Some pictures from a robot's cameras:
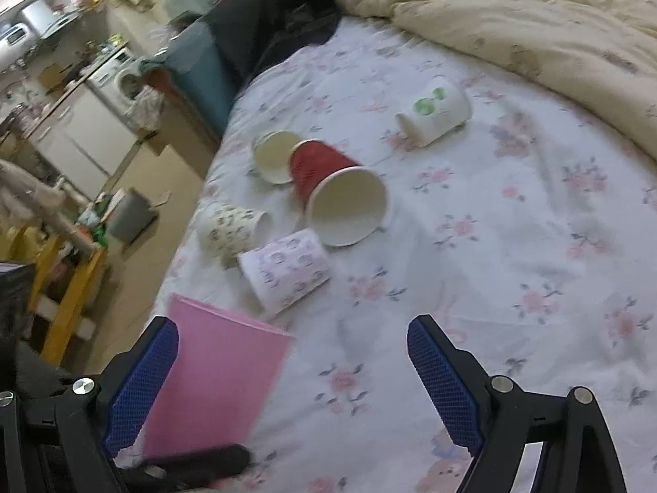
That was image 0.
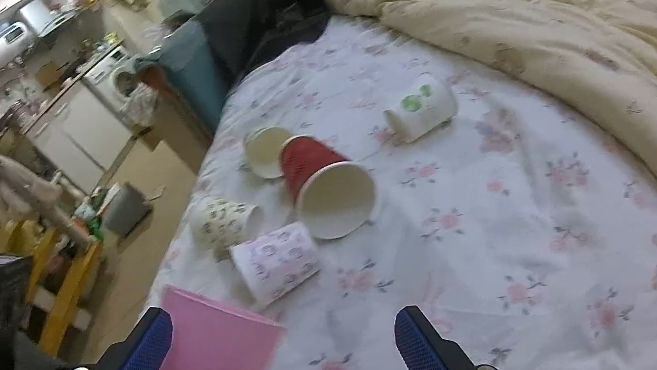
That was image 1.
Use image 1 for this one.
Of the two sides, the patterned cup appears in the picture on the left.
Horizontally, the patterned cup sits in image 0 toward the left.
